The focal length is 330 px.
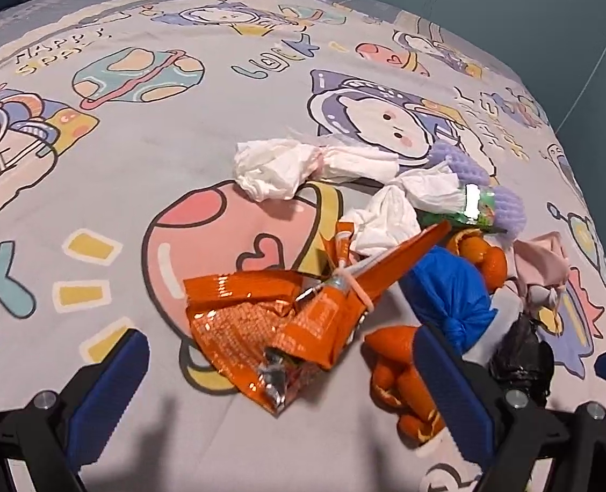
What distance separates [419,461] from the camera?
15.4 cm

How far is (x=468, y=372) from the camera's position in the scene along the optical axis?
0.084 m

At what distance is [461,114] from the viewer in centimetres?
48.0

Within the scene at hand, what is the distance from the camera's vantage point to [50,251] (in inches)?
6.83

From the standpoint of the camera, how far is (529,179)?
1.357 feet

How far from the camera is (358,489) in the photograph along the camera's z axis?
0.454ft

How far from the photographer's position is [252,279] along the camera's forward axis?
172 mm

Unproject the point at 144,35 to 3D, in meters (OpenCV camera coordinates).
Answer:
(-0.258, -0.353, 0.421)

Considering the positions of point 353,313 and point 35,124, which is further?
point 35,124

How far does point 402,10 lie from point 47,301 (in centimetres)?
162.5

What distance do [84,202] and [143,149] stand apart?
0.078m

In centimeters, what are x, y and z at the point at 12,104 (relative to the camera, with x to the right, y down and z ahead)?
(-35.2, -17.3, 25.6)

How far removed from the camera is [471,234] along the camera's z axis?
9.89 inches

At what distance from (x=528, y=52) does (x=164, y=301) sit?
1762 mm

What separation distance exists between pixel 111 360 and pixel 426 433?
0.529ft

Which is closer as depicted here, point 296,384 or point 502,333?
point 296,384

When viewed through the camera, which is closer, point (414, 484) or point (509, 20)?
point (414, 484)

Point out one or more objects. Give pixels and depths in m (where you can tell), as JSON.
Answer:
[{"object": "knotted blue bag", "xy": [451, 296], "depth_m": 0.202}, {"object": "crumpled orange snack wrapper", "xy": [264, 330]}, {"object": "cartoon-print bed sheet", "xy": [28, 206], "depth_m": 0.187}]
